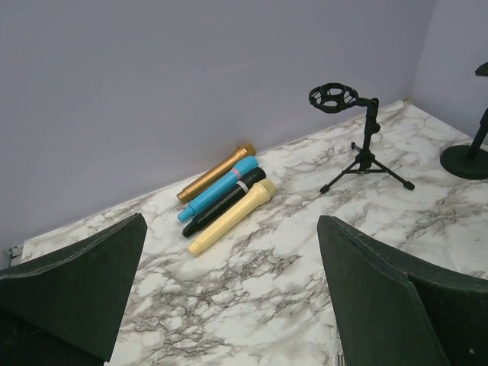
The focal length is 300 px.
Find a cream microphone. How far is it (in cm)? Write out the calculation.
Pixel: (263, 190)
Edge pixels: (194, 255), (271, 182)
Size in the image = √((271 − 194)² + (255 − 182)²) = 106 px
Physical size ≈ 22.7 cm
Distance from the camera = focal length × physical size / size in the image = 300 × 22.7 / 106 = 64.2 cm
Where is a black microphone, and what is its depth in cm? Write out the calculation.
Pixel: (256, 174)
Edge pixels: (184, 236), (262, 169)
Size in the image = √((262 − 184)² + (236 − 169)²) = 103 px
Physical size ≈ 23.3 cm
Distance from the camera = focal length × physical size / size in the image = 300 × 23.3 / 103 = 67.9 cm
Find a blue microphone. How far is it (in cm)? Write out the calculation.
Pixel: (209, 196)
Edge pixels: (180, 219), (255, 158)
Size in the image = √((255 − 180)² + (219 − 158)²) = 97 px
Physical size ≈ 23.1 cm
Distance from the camera = focal length × physical size / size in the image = 300 × 23.1 / 97 = 71.4 cm
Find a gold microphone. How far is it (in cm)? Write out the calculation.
Pixel: (245, 150)
Edge pixels: (178, 199), (252, 146)
Size in the image = √((252 − 178)² + (199 − 146)²) = 91 px
Physical size ≈ 23.0 cm
Distance from the camera = focal length × physical size / size in the image = 300 × 23.0 / 91 = 75.8 cm
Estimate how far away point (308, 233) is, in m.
0.61
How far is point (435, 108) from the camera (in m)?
0.86
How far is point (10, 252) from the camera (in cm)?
69.3
